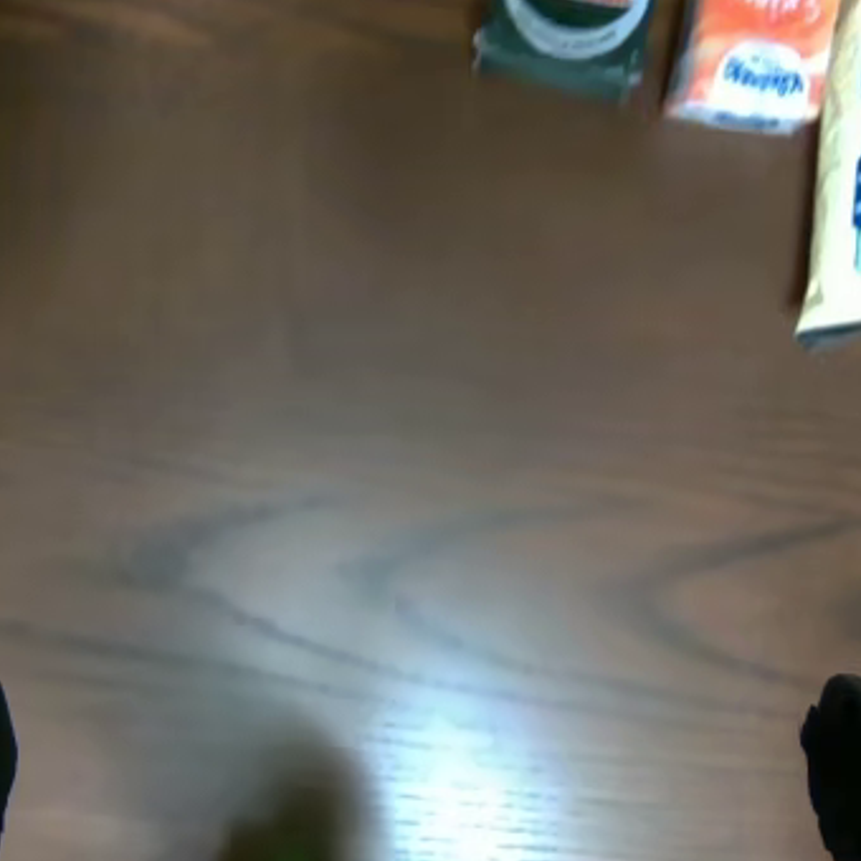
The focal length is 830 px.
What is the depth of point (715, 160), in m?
0.332
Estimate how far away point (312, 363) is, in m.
0.338
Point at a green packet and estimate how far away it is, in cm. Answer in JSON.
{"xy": [560, 36], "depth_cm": 30.5}
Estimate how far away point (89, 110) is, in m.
0.332
